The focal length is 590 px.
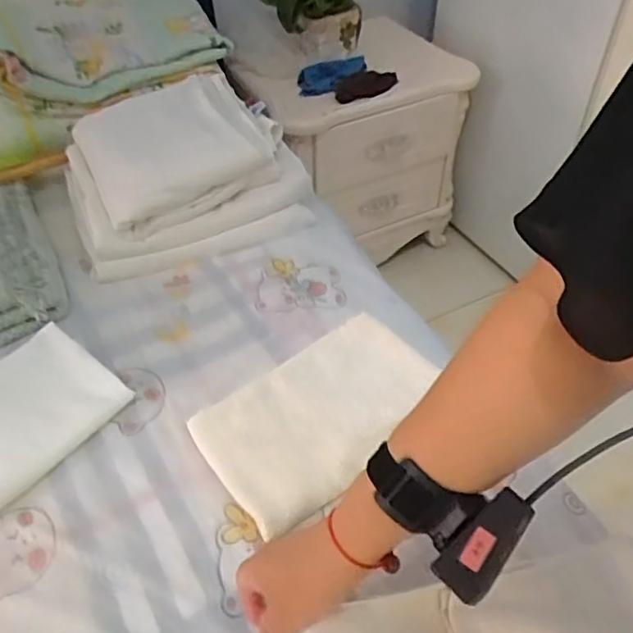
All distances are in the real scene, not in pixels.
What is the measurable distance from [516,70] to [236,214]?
853 millimetres

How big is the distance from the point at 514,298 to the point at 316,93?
0.927m

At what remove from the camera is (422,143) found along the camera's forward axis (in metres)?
1.258

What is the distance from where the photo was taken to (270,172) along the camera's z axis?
80.4 cm

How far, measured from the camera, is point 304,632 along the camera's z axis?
1.355 feet

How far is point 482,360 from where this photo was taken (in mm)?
350

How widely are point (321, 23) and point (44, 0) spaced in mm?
484

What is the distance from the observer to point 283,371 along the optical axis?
2.137ft

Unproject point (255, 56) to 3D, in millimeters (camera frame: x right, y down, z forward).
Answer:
(-124, -526, 1202)

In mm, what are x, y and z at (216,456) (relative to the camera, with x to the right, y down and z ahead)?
(-100, 139, 593)

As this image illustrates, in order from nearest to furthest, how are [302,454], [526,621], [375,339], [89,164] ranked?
1. [526,621]
2. [302,454]
3. [375,339]
4. [89,164]

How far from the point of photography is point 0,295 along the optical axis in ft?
2.258

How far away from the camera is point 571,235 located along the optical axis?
30.3 cm

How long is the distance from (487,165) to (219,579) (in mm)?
1197

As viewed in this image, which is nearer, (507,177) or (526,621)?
(526,621)

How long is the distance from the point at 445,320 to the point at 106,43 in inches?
36.19

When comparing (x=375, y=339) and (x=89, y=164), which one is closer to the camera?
(x=375, y=339)

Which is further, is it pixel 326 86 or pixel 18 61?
pixel 326 86

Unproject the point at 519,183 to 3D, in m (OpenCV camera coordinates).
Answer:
(0.510, -0.335, 1.495)

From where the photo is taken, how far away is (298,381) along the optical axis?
64.3 cm

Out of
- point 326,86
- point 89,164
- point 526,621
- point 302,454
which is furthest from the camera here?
point 326,86

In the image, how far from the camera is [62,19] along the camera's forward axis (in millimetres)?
964

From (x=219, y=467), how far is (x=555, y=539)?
12.48 inches
